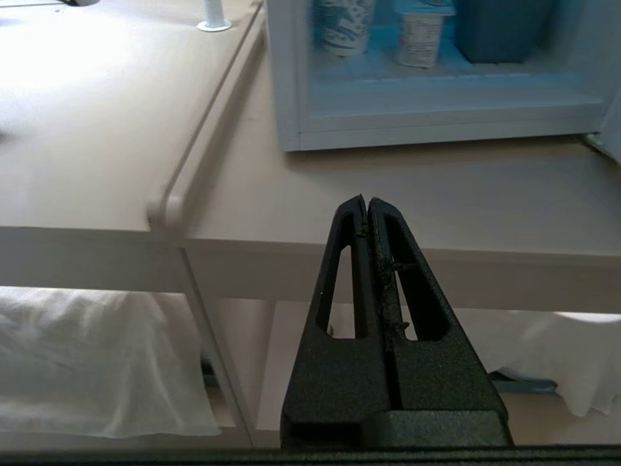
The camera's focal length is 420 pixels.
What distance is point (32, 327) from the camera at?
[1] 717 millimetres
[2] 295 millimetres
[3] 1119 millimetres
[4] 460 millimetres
1
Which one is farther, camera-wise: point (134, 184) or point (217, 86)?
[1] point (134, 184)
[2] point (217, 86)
2
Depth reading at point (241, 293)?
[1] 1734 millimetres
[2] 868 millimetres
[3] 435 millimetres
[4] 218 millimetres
3
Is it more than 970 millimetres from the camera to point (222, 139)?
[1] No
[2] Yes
1
